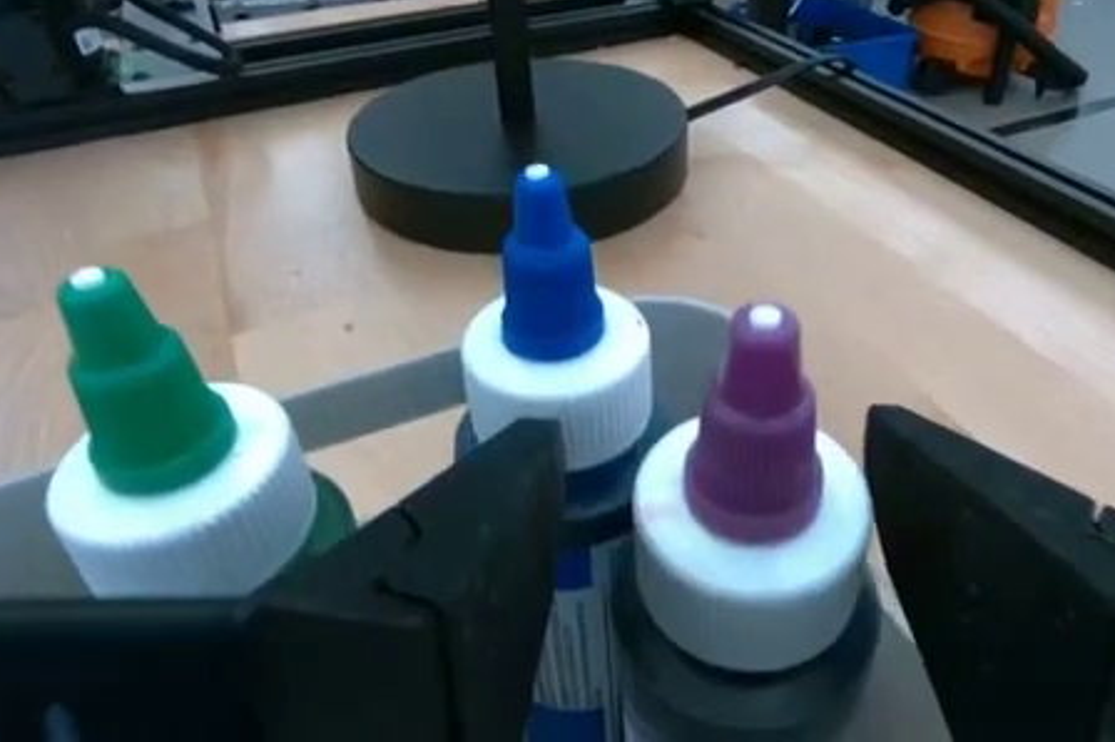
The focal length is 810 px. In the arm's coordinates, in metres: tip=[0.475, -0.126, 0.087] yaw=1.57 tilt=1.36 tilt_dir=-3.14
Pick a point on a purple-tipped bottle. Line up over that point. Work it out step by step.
Purple-tipped bottle: pixel (755, 499)
Going straight down, the gripper lands: below the image
Gap right in the image ≈ 0.002 m
Gap up in the image ≈ -0.023 m, ignoring height (the point only appears above the landing spot because of the viewpoint)
Image right, in the arm's axes = (cos(yaw), sin(yaw)) = (cos(1.57), sin(1.57)) = (0.001, 1.000)
Image up, in the arm's axes = (-sin(yaw), cos(yaw)) = (-1.000, 0.001)
Move = gap right × image right + gap up × image up = 0.002 × (0.001, 1.000) + (-0.023) × (-1.000, 0.001) = (0.023, 0.002) m
Target = tip + move = (0.475, -0.126) + (0.023, 0.002) = (0.498, -0.124) m
Length of the move = √(0.023² + 0.002²) = 0.023 m
Already lined up (within 0.02 m)? 0.023 ≥ 0.02, so no
